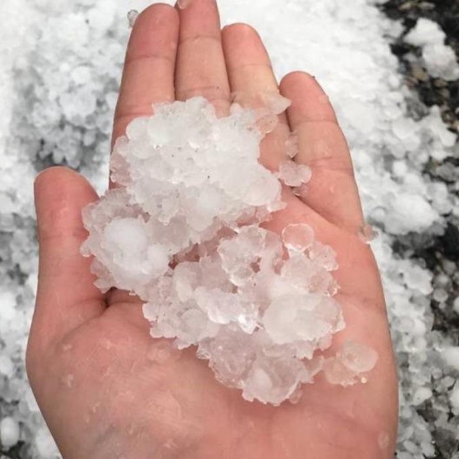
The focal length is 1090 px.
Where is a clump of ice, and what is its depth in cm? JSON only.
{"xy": [218, 252], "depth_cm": 32.9}
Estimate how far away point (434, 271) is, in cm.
42.0
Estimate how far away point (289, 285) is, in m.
0.321
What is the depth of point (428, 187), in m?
0.436
